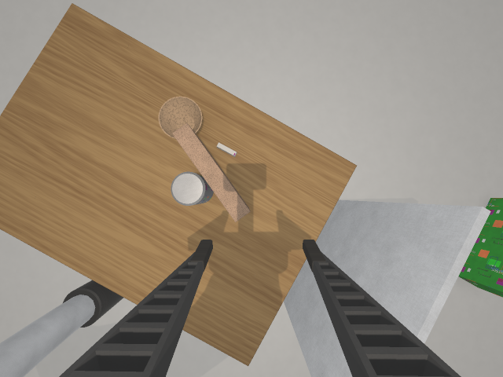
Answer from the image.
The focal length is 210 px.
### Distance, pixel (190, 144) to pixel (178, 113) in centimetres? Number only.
17.8

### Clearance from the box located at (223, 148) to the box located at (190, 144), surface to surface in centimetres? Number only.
2.2

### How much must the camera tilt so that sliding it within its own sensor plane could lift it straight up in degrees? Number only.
87

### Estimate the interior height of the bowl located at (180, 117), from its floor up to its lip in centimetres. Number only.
4.2

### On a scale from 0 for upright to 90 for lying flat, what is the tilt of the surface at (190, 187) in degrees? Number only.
90

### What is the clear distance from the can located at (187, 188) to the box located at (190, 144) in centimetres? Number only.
0.5

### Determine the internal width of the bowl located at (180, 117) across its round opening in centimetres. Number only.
9.5

